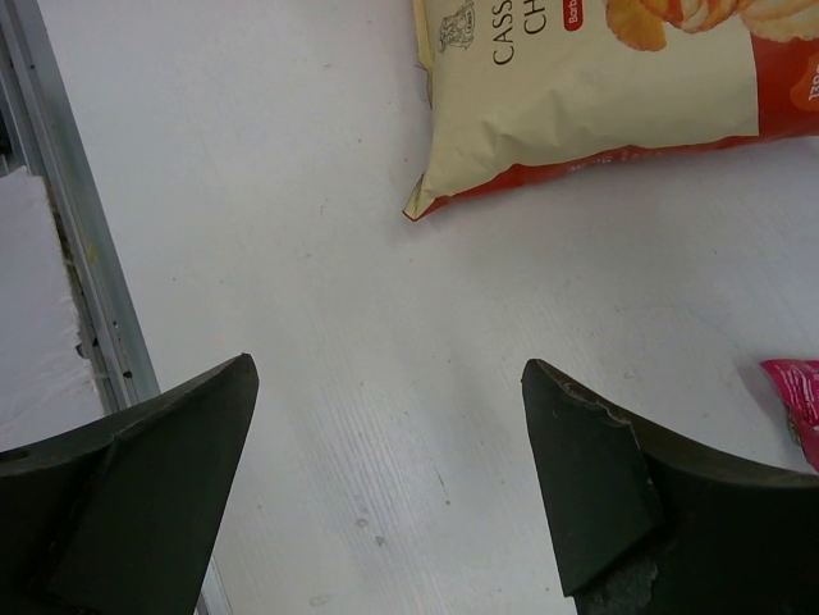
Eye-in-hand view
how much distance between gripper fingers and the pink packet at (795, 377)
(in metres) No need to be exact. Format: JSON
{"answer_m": 0.24}

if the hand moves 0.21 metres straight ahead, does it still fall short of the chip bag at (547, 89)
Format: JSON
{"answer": false}

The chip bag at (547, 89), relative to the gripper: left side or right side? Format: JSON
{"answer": "right"}

